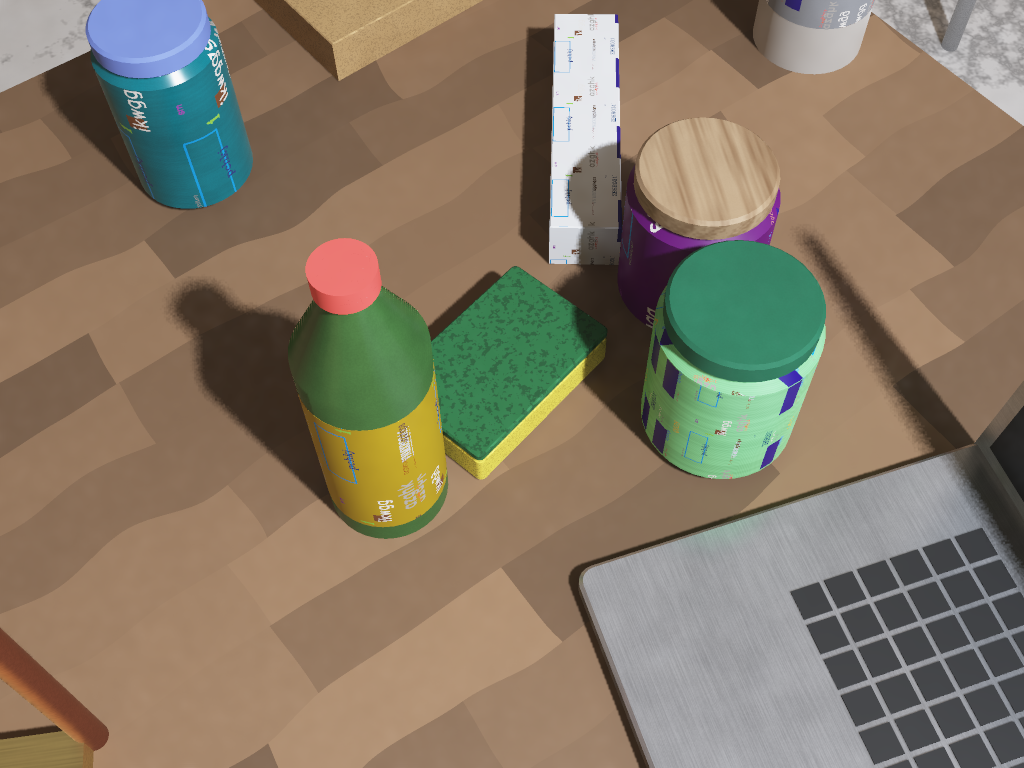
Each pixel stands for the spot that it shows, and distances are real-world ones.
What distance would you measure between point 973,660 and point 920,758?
0.194 feet

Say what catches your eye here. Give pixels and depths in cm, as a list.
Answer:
- box (585,141): 74.3 cm

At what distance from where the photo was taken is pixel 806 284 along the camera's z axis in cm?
58.7

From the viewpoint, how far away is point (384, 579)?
0.629 m

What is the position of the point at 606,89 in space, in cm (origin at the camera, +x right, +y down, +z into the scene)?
(6.1, -19.0, 76.7)

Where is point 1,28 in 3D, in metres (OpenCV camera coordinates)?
(-0.901, -0.627, 2.094)

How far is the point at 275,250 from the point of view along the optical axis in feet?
2.450

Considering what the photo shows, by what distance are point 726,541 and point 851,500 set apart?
7.3 cm

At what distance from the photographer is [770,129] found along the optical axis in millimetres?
796

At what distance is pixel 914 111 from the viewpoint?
31.62 inches

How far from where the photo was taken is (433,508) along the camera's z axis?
639 mm

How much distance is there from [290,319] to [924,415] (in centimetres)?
37.6

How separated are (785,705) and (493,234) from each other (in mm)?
338

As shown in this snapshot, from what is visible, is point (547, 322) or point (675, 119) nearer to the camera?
point (547, 322)

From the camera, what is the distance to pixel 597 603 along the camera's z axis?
1.995 ft

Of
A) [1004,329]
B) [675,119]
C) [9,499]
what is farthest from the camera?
[675,119]

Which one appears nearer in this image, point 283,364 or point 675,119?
point 283,364

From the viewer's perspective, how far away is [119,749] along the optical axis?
1.915 feet
